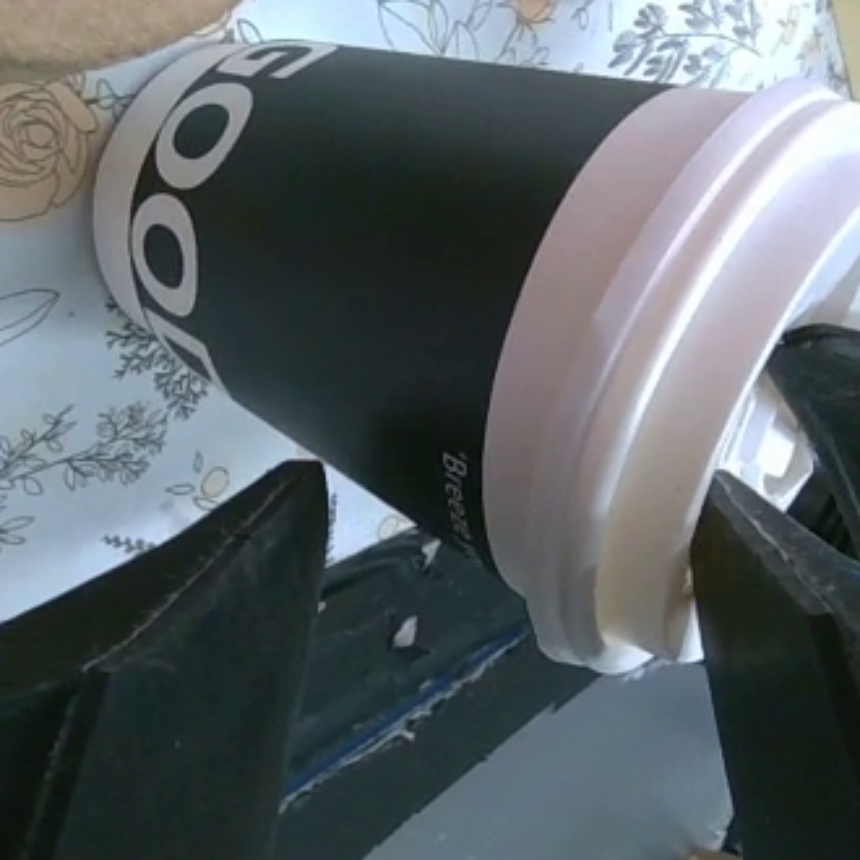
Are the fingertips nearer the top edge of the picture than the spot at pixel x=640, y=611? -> yes
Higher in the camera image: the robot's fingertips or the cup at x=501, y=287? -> the cup at x=501, y=287
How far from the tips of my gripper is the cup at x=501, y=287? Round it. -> roughly 4 cm
